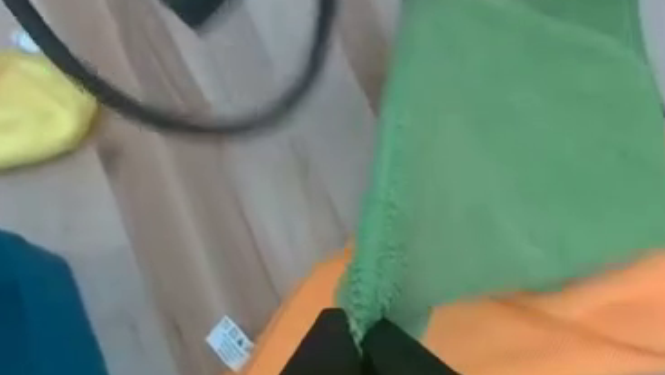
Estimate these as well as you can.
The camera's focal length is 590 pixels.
Q1. how far away is the point at column 236, row 116 from the camera in this shot
(Unit: mm)
A1. 374

Q2. From the orange towel at column 649, row 308, how far is the point at column 642, row 189 (mm)?
A2. 61

Q3. How far is the green towel at column 368, row 303 away from the point at column 236, row 116 (mm)?
A3. 288

